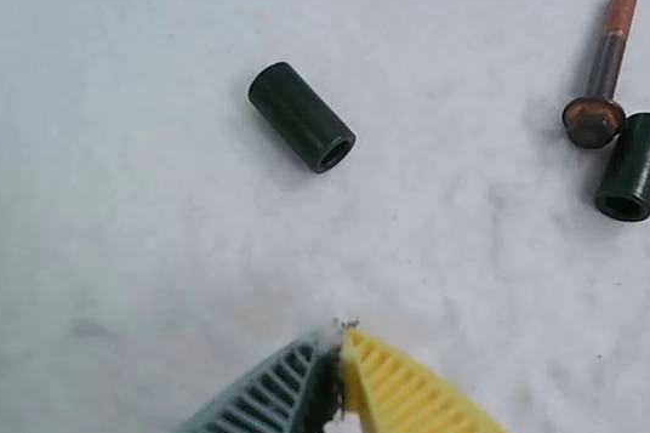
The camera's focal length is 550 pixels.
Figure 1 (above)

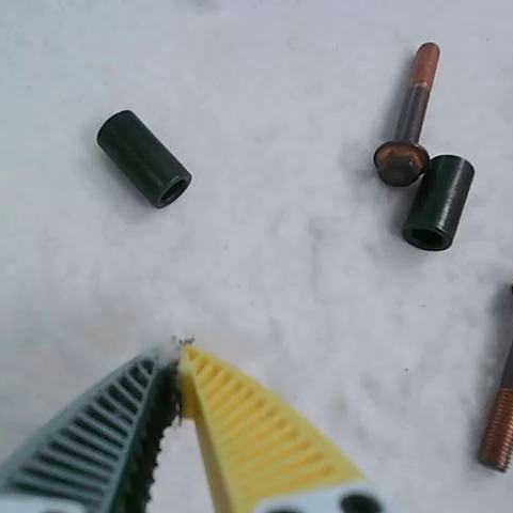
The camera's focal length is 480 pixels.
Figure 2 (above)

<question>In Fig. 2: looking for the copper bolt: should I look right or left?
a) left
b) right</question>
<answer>b) right</answer>
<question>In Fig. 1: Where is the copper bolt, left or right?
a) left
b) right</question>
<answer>b) right</answer>
